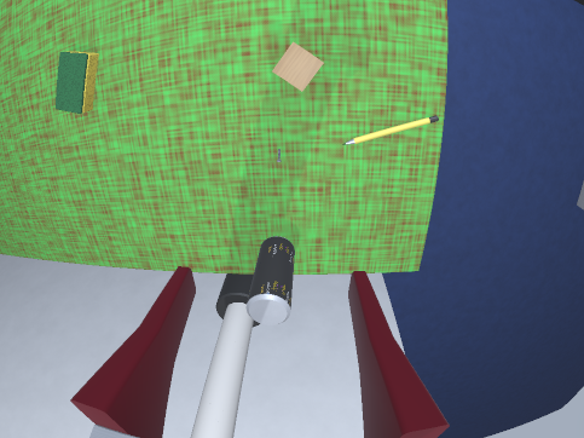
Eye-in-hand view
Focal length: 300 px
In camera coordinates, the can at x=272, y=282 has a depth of 350 mm.
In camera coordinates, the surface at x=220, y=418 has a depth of 295 mm.
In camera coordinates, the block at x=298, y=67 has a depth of 297 mm.
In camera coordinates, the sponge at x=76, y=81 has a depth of 310 mm.
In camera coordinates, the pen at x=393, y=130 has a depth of 355 mm.
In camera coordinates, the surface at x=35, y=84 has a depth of 335 mm.
